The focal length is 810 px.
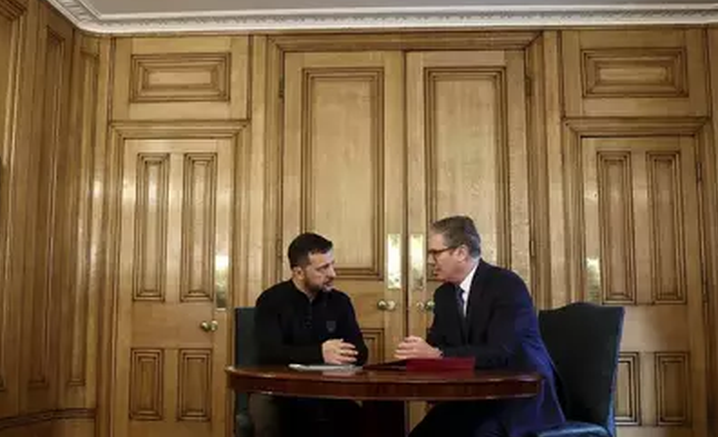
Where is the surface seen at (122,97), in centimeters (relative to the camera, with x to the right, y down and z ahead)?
(-158, -81, 534)

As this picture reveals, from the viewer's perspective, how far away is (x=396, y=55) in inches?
211

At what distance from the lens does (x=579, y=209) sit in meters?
5.17

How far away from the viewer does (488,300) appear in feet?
9.98

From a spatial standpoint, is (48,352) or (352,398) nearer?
(352,398)

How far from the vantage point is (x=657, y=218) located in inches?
204

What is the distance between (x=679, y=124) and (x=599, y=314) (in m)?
2.31

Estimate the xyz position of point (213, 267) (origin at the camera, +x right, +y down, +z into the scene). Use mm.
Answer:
(-941, 315, 5167)

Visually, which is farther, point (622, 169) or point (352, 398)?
point (622, 169)

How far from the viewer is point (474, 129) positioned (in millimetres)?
5298

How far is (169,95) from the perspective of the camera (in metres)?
5.34

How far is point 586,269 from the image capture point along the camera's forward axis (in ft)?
16.8

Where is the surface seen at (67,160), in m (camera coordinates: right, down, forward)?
(-1.87, -0.37, 5.12)

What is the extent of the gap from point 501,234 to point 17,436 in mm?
3118

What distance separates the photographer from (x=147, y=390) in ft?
16.7

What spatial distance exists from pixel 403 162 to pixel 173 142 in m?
1.52

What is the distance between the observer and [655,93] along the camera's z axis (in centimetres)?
529

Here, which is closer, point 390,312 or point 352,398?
point 352,398

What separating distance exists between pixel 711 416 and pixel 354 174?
262 centimetres

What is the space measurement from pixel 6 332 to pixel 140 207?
1.27 meters

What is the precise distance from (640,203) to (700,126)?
2.04 ft
